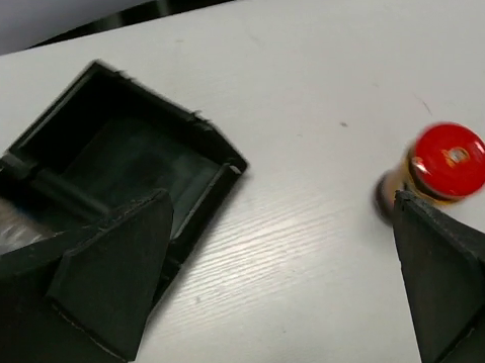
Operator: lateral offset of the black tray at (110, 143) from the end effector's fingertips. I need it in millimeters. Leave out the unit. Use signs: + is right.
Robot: -199
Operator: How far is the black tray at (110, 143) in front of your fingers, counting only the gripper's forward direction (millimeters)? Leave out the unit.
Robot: 202
